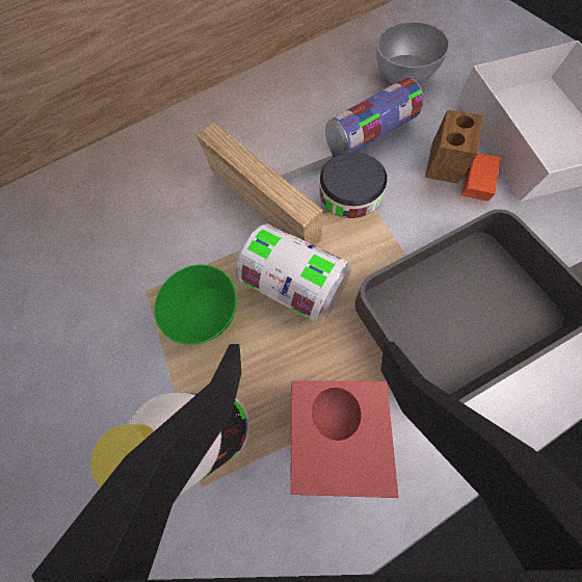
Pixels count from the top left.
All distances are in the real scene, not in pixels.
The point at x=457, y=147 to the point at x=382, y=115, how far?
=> 0.10 meters
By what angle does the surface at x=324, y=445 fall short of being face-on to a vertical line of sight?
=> 1 degree
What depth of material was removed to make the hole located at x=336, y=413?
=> 0.02 meters
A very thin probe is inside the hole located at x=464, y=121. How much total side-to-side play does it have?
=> 0.02 meters
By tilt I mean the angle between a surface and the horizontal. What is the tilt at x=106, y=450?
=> 0 degrees
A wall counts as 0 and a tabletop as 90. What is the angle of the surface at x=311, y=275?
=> 79 degrees
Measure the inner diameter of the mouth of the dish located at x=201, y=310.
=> 0.09 meters
